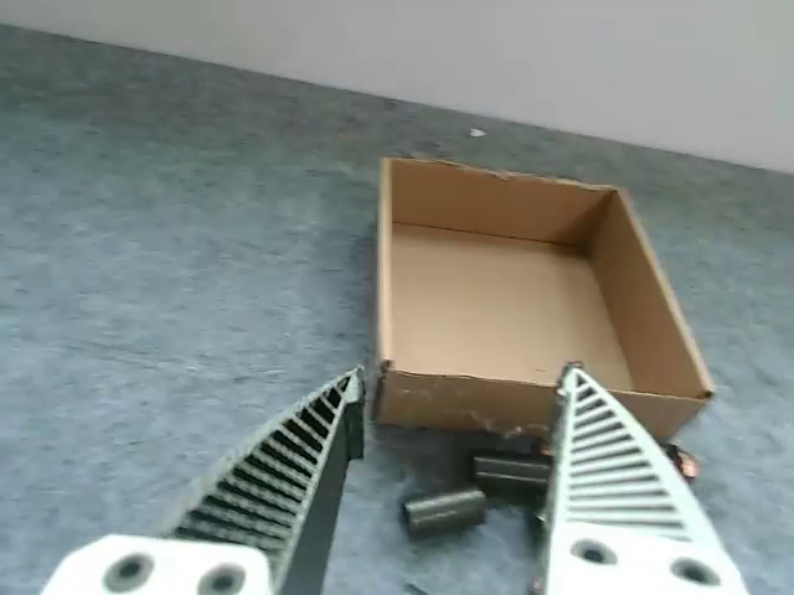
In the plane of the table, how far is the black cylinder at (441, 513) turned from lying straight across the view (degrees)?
12°
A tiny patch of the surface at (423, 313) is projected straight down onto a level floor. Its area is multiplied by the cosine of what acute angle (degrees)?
1°
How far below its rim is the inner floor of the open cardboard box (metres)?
0.050 m
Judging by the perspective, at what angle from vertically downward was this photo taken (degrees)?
42°
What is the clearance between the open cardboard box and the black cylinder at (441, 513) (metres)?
0.032 m
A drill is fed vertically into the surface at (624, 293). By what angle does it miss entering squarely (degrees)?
89°
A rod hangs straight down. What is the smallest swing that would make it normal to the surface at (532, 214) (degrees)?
87°
